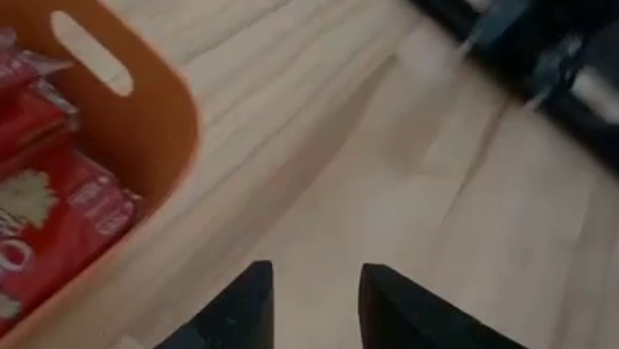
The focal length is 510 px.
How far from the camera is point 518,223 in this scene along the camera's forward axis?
0.514m

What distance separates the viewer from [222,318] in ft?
0.246

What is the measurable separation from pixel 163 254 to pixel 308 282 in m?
0.105

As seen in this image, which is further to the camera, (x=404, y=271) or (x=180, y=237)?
(x=404, y=271)

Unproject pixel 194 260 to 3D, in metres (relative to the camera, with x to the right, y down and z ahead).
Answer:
(-0.076, 0.057, 0.326)

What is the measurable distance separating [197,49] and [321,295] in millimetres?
232

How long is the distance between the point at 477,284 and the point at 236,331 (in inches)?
16.03

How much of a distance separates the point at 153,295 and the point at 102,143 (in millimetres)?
96

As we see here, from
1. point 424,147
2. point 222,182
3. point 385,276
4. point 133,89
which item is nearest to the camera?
point 385,276

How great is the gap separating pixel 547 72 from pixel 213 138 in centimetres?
45.8

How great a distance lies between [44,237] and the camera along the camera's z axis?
226 millimetres

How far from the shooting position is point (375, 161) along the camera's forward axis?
464mm

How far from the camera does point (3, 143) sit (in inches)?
8.88

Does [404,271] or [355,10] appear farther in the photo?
[355,10]

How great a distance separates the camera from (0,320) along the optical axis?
0.642ft

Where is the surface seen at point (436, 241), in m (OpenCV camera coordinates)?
(0.109, 0.059, 0.445)

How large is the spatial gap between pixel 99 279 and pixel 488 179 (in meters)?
0.395

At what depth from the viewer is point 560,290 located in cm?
48.8

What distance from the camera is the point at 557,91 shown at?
0.660 metres

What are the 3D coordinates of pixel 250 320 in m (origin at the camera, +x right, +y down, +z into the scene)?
(-0.009, 0.022, 0.075)

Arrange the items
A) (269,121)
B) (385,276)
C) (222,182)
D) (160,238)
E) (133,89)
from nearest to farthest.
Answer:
(385,276), (133,89), (160,238), (222,182), (269,121)

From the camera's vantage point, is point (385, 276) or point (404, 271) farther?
point (404, 271)

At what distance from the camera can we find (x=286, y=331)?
13.02 inches
